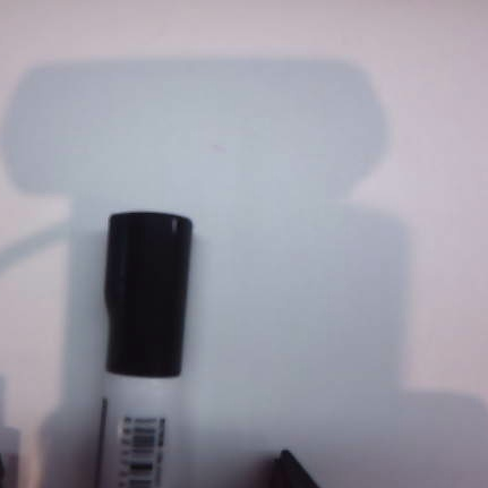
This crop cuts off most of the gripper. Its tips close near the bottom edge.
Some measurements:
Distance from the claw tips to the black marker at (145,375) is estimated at 1.8 centimeters.
